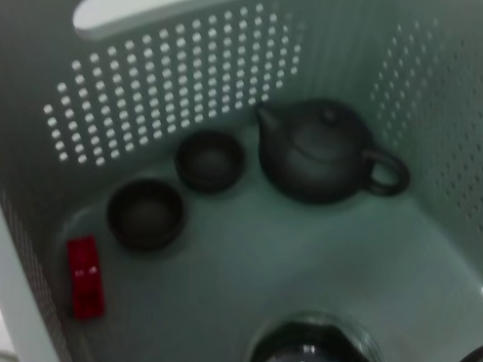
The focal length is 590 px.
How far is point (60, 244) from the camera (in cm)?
37.0
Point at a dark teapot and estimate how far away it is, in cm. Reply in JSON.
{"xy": [317, 153], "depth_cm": 38.5}
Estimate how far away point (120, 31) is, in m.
0.31
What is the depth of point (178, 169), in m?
0.39
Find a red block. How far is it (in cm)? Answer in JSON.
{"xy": [84, 274], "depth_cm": 35.3}
